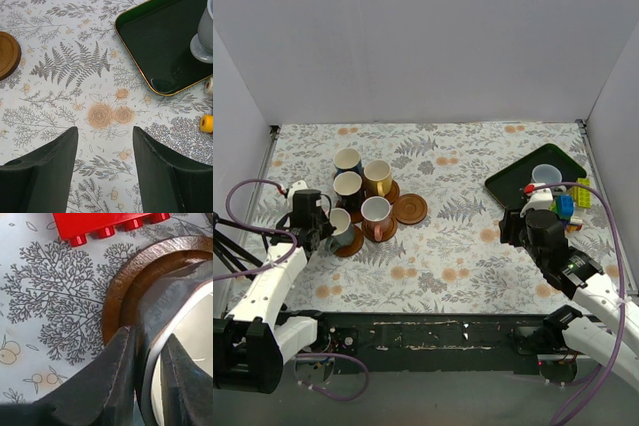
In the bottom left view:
d(the surface at column 56, row 304, the surface at column 162, row 330) = 12 cm
the surface at column 93, row 265 z-depth = 23 cm
far object the surface at column 102, row 306 vs the surface at column 155, row 315 = the surface at column 102, row 306
